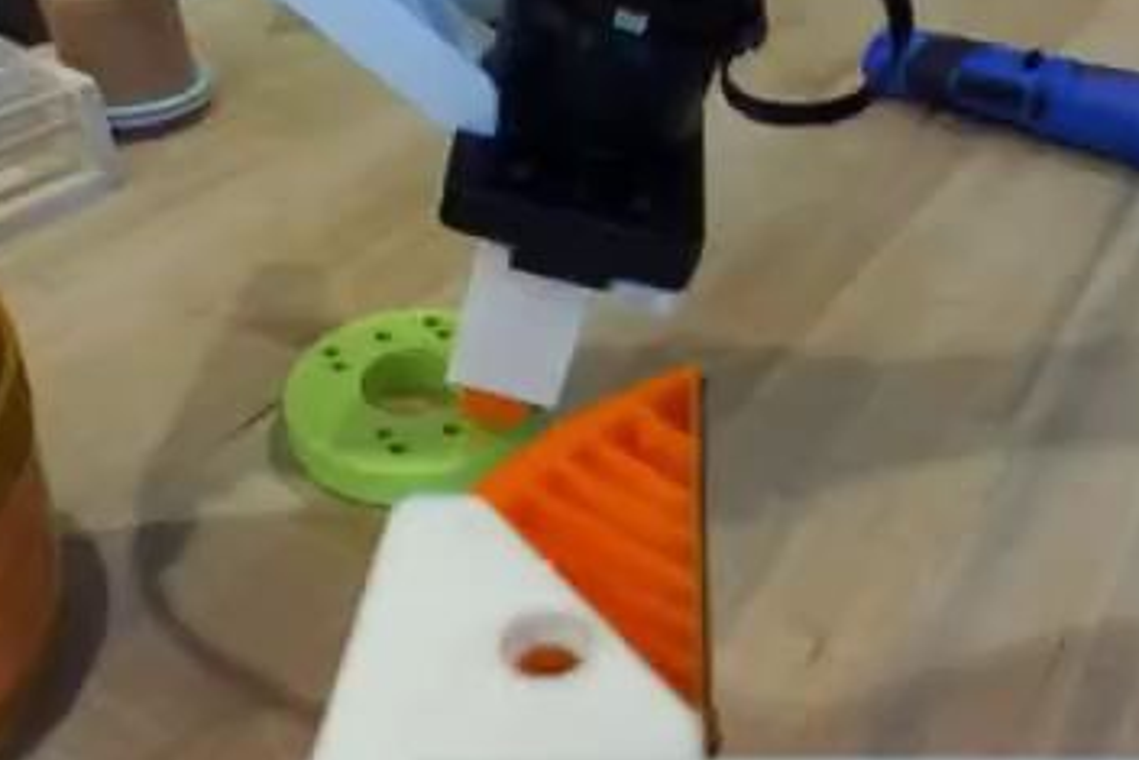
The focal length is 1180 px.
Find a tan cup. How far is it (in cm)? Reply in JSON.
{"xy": [114, 27], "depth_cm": 53.3}
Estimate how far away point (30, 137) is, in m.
0.50
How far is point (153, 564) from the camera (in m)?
0.36
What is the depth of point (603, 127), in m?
0.28
